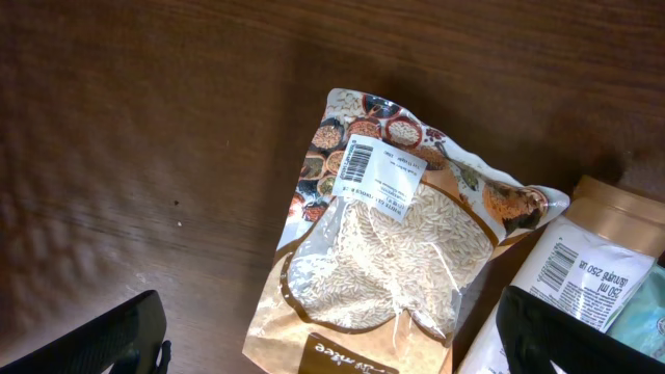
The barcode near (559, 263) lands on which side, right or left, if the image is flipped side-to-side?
left

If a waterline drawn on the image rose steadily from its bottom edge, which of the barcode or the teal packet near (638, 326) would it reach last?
the barcode

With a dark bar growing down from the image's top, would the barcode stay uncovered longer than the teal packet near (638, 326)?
no

